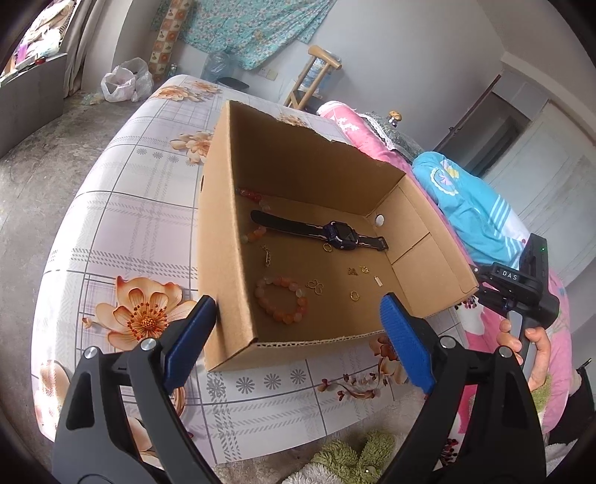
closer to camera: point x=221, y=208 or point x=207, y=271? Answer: Point x=221, y=208.
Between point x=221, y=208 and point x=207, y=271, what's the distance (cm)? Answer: 4.9 centimeters.
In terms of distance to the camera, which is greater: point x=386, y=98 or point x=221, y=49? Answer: Point x=386, y=98.
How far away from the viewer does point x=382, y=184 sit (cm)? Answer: 34.7 centimeters.
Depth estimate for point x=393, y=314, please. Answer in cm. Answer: 9.6 centimeters.
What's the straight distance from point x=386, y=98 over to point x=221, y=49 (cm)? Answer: 169.6 centimeters.
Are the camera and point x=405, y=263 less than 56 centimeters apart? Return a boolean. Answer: True
